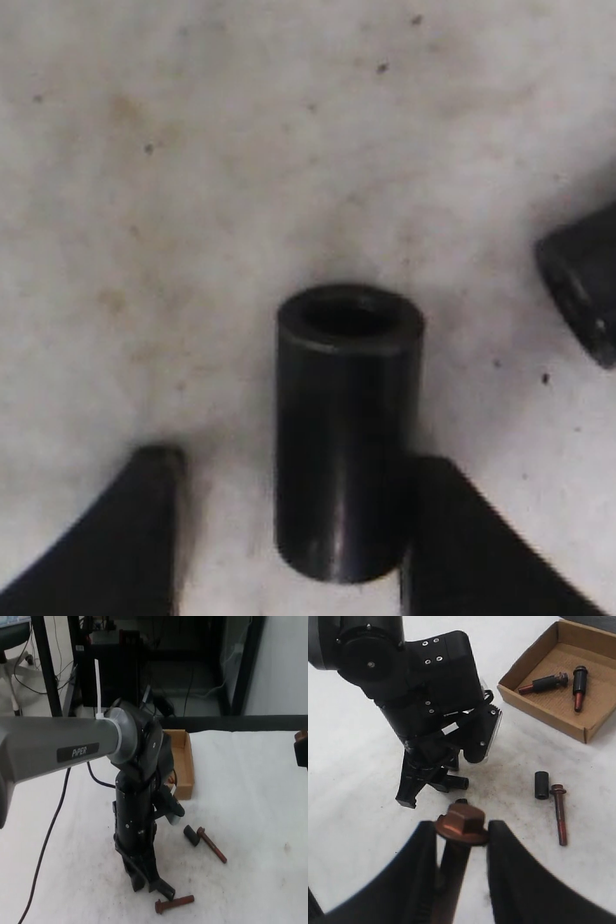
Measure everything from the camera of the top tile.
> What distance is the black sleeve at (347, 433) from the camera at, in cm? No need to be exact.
10 cm
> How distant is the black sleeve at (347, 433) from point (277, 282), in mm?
21 mm
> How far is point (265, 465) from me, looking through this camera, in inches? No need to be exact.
5 in
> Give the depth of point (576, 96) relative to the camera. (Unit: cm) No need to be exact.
10 cm
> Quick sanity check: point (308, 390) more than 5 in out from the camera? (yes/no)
No
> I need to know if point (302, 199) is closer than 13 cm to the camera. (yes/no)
Yes
